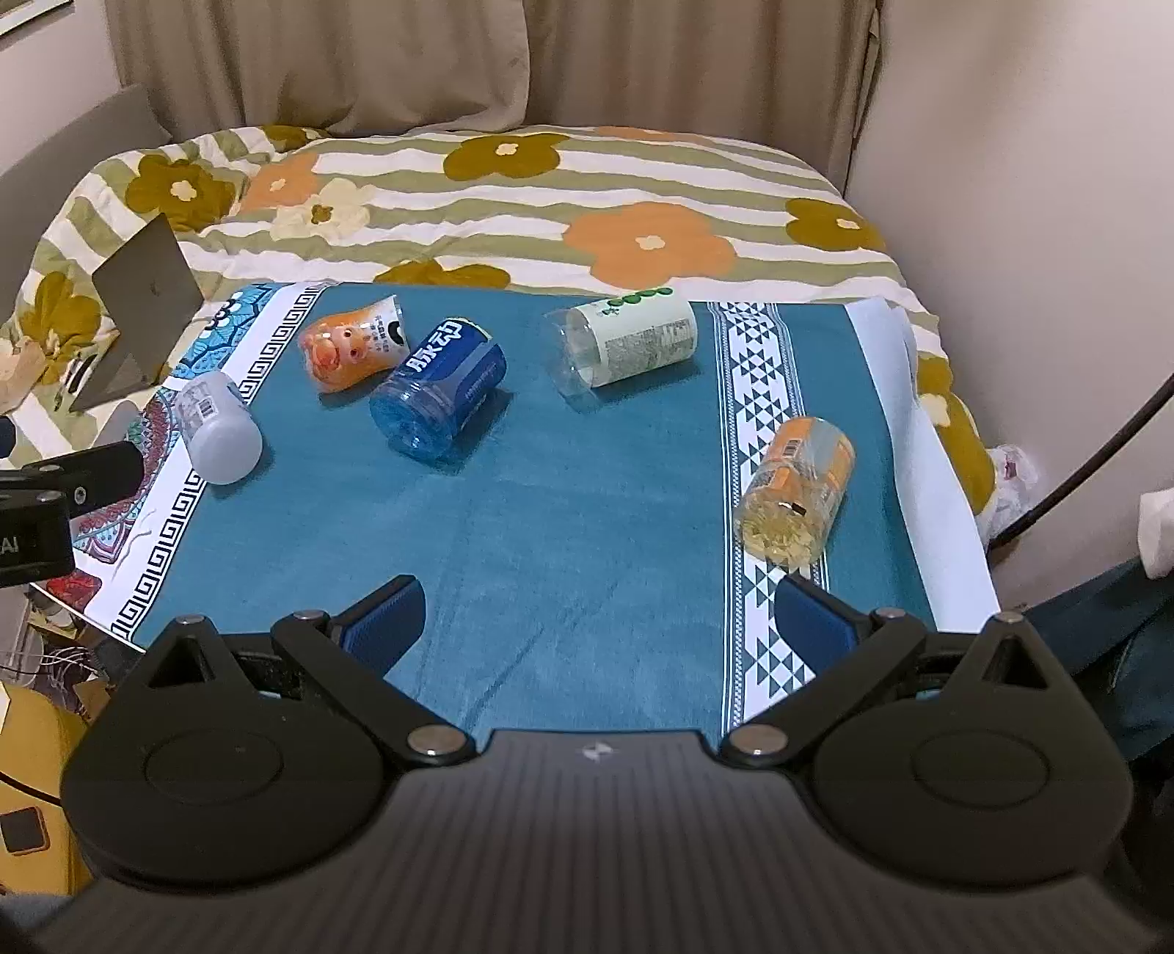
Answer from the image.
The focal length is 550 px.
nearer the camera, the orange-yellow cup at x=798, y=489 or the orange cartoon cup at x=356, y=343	the orange-yellow cup
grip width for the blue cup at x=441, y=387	5.9 cm
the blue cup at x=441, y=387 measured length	10.3 cm
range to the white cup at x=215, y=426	31.6 cm
